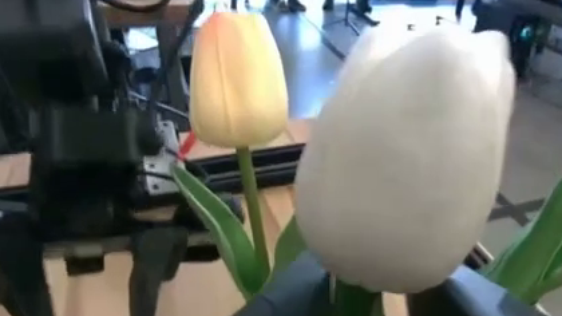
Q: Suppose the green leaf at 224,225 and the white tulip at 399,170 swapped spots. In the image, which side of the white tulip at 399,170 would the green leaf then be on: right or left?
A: Right
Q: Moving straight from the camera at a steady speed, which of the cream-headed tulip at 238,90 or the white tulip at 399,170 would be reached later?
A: The cream-headed tulip
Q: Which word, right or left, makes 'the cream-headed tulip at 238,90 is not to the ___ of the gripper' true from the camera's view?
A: Right
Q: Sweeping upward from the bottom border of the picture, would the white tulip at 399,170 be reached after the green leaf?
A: Yes
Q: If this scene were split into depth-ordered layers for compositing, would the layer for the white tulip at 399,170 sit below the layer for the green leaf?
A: No
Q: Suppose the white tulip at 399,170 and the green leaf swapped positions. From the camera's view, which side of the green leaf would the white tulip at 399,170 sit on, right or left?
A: Left
